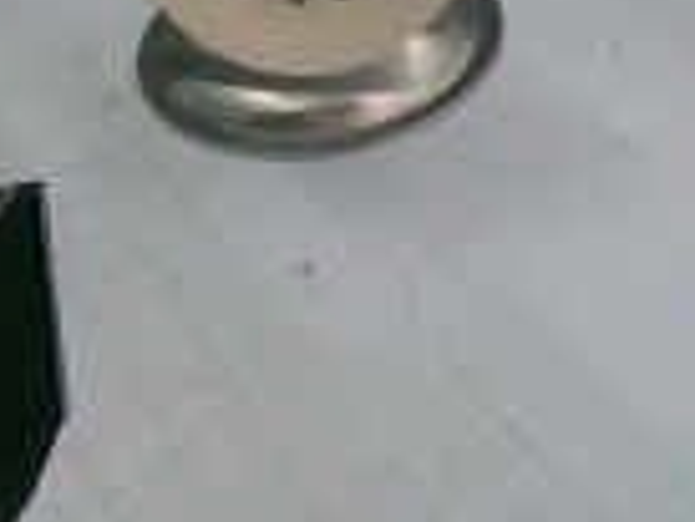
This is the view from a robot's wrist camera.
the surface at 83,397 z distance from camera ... 332 millimetres
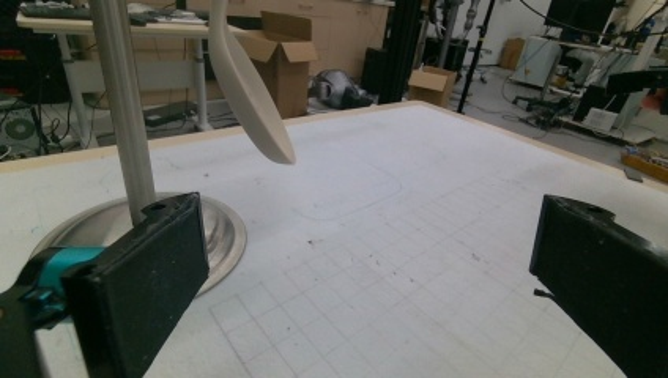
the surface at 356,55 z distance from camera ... 3339 millimetres
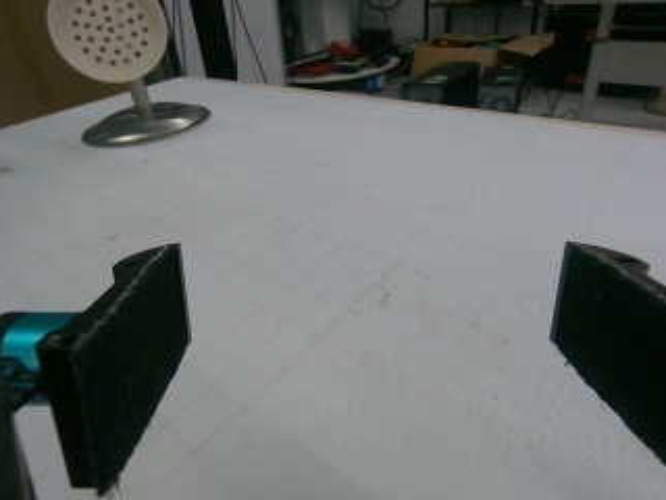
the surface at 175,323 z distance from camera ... 91 millimetres
